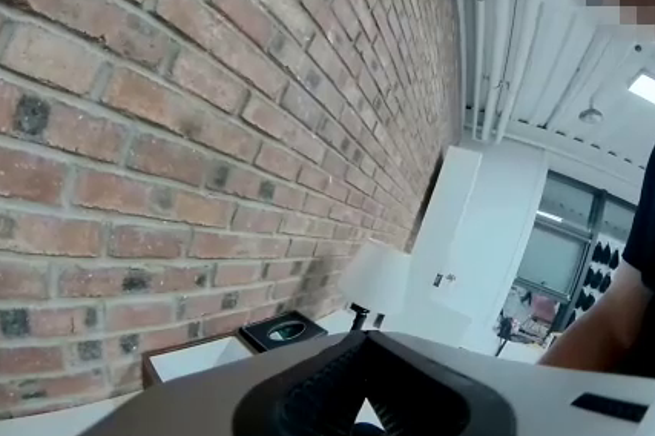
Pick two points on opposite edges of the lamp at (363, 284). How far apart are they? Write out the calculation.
Physical size ~ 19.0 cm
Edges: (340, 280), (404, 293)
Size in the image = sqrt((404 - 340)**2 + (293 - 280)**2) = 65 px
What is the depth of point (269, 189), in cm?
43.1
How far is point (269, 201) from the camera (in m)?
0.441
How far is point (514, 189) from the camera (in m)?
2.462
